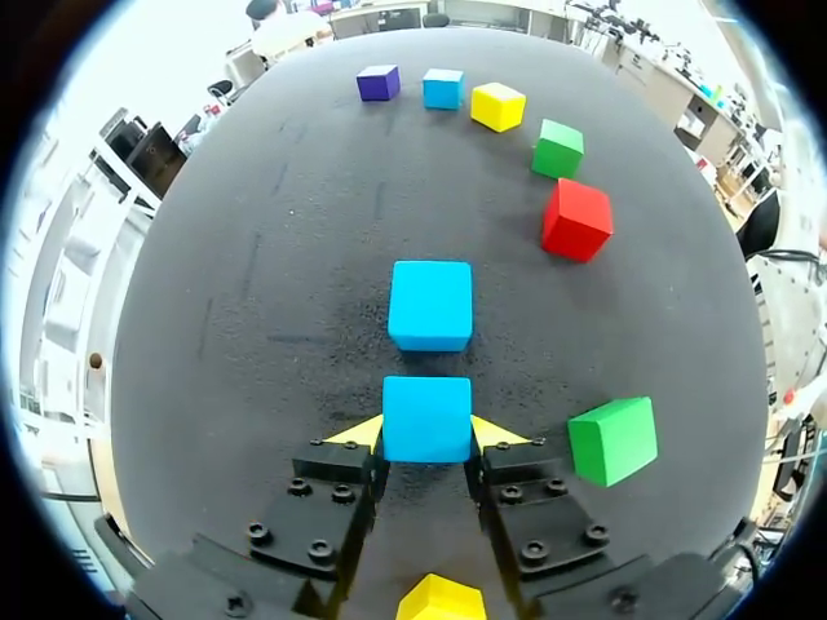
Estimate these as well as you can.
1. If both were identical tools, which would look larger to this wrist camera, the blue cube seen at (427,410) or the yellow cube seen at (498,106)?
the blue cube
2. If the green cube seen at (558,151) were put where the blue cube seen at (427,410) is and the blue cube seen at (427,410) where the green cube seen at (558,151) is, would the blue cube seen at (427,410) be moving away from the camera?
yes
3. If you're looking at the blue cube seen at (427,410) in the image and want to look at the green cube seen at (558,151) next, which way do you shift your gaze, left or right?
right
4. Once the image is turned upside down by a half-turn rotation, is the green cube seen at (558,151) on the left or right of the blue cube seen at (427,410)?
left
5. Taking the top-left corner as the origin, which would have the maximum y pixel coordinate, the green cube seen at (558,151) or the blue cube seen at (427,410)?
the blue cube
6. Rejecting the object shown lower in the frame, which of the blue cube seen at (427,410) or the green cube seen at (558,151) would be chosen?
the green cube
